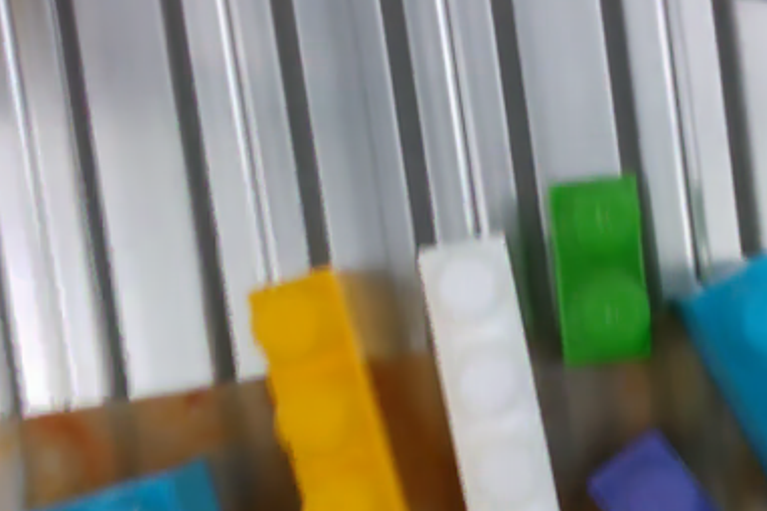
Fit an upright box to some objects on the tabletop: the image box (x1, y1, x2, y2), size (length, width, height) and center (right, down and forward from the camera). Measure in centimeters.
1. green toy brick: [550, 177, 650, 364]; [6.0, 3.0, 4.1]; [7.4, 0.7, 31.2] cm

